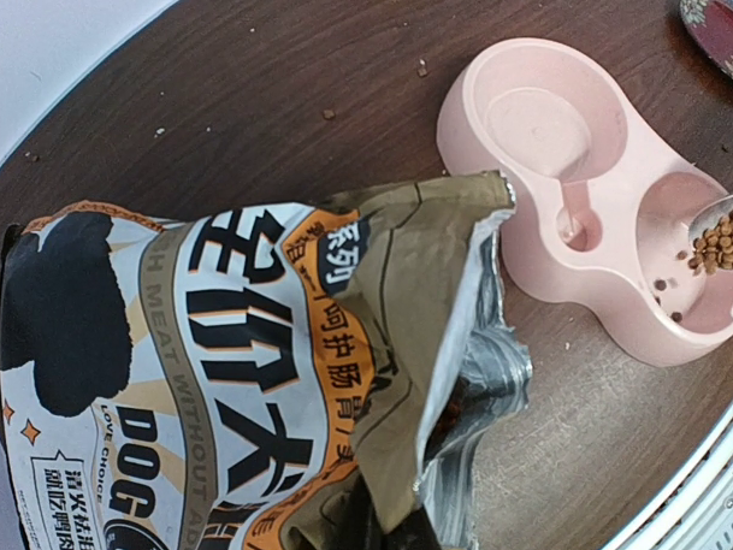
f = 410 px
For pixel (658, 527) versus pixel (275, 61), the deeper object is pixel (275, 61).
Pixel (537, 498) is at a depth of 24.9 cm.
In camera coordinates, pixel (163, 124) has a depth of 33.9 cm.
